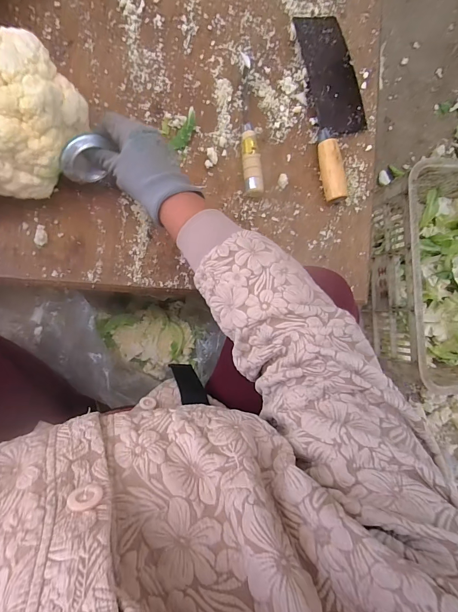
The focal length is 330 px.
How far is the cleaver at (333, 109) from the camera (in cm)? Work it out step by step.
Edges: (314, 17), (346, 197)
Physical size across the view ~ 26.2 cm
Size in the image = sqrt((346 - 314)**2 + (197 - 17)**2) = 183 px
Distance = focal length * physical size / size in the image = 330 * 26.2 / 183 = 47.2 cm
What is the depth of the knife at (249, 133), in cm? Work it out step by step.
Edges: (241, 52), (256, 196)
Physical size across the view ~ 19.9 cm
Size in the image = sqrt((256 - 241)**2 + (196 - 52)**2) = 145 px
Distance = focal length * physical size / size in the image = 330 * 19.9 / 145 = 45.3 cm
